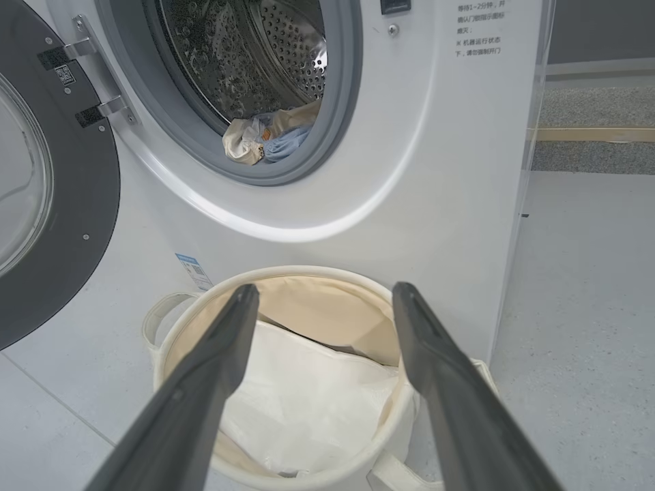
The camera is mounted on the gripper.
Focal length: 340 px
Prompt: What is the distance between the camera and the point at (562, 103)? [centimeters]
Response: The depth is 86.1 centimeters.

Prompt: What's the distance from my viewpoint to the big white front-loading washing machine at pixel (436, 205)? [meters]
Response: It's about 0.324 meters away.

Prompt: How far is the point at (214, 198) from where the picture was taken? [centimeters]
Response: That's 52.6 centimeters.

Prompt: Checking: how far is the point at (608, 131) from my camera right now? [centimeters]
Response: Depth: 76.3 centimeters.

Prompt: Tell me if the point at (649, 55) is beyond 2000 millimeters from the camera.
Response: no

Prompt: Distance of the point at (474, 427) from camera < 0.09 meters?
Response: yes

